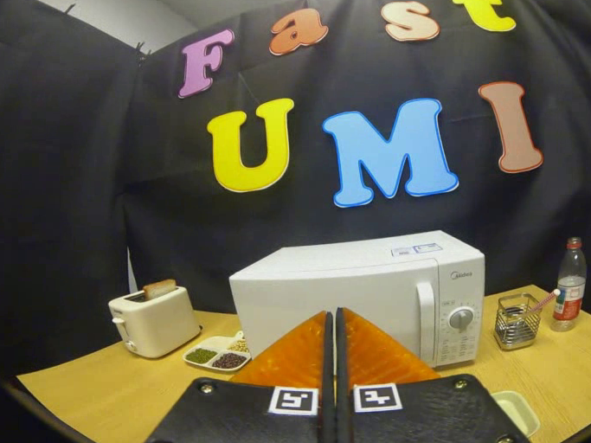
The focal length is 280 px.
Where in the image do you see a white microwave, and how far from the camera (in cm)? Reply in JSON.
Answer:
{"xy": [366, 292], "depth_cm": 38.7}

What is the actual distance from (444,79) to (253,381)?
2.883 ft

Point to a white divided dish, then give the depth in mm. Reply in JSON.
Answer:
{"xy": [217, 354], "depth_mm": 564}

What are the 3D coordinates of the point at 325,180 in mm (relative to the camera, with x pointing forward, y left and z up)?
(770, -82, 129)

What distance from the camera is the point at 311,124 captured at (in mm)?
782

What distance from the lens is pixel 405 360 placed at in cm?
9.1

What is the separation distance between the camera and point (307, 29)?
0.786 m

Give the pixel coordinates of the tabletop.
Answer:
(98,395)

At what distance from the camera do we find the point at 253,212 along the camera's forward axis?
844 mm

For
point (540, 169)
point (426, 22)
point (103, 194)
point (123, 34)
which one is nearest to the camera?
point (540, 169)

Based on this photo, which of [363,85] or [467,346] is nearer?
[467,346]

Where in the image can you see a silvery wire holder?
[517, 320]

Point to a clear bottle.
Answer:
(569, 285)

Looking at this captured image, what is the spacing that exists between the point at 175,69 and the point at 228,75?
317 mm

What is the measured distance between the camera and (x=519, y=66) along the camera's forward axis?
529 mm

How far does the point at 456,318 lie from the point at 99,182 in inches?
46.14

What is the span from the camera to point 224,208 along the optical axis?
87.4 cm

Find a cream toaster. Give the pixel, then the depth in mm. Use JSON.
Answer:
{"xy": [154, 322], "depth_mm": 547}

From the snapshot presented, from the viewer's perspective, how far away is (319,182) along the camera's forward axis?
776 mm

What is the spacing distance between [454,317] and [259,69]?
986mm

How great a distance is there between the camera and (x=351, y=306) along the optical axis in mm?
395

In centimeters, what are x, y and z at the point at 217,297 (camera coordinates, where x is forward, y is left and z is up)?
(89.5, 26.3, -29.1)

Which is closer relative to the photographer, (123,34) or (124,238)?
(124,238)
